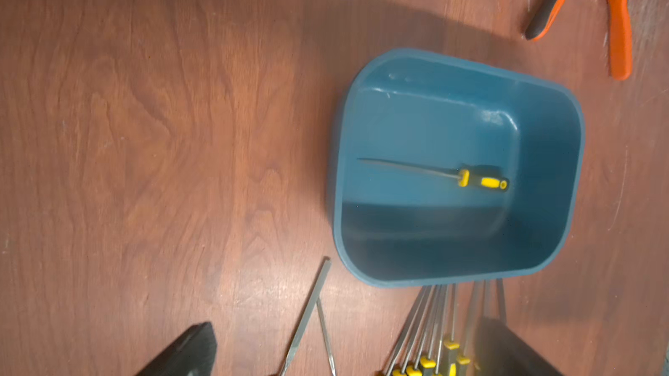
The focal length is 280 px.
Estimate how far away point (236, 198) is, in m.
0.236
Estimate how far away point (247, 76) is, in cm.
22.7
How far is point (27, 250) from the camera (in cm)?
19.5
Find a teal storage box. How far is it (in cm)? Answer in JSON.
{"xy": [430, 112], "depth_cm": 28.1}
